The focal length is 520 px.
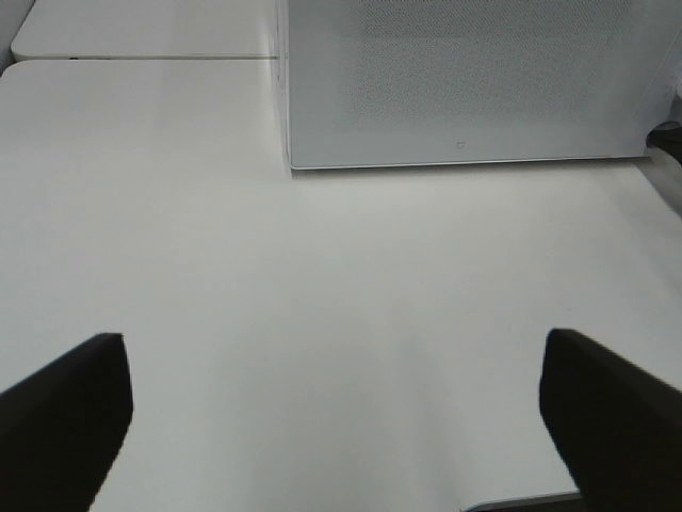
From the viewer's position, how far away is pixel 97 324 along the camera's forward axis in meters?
0.41

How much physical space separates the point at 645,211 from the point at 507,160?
137 mm

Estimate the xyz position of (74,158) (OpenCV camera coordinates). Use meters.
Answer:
(-0.270, -0.076, 0.540)

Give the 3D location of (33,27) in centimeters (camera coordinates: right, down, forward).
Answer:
(-41.3, -27.8, 71.7)

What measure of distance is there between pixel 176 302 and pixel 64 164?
219mm

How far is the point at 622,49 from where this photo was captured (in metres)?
0.45

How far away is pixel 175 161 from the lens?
1.778ft

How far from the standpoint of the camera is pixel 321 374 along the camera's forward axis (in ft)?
1.27

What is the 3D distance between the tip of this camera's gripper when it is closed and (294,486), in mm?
251

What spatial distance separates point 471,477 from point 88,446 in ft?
0.98

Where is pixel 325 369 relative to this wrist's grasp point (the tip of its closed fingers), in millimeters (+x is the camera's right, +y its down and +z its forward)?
(-10, 70, 269)

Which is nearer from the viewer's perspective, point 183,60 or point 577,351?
point 577,351

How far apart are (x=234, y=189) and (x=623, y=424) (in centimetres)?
45.7

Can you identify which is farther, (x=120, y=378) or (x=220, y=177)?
(x=220, y=177)

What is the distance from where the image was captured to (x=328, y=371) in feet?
1.28

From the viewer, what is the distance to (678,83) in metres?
0.48

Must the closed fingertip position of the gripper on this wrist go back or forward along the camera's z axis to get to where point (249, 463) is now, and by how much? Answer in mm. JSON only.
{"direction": "forward", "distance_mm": 222}

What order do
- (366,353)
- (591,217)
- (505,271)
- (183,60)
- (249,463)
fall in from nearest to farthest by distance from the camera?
1. (249,463)
2. (366,353)
3. (505,271)
4. (591,217)
5. (183,60)

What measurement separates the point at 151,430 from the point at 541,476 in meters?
0.26

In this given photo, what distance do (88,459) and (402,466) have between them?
282 mm

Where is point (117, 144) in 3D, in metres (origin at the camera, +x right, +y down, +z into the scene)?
(-0.233, -0.093, 0.558)

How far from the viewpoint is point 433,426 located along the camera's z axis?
0.36 meters

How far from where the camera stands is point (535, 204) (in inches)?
20.28

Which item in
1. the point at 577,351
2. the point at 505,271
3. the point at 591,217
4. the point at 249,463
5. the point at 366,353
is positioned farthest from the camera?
the point at 591,217

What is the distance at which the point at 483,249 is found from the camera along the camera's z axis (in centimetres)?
47.4

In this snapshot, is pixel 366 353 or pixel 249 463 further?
pixel 366 353

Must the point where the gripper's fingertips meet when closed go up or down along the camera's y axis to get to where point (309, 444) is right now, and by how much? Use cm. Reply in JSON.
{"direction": "down", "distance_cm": 10.9}
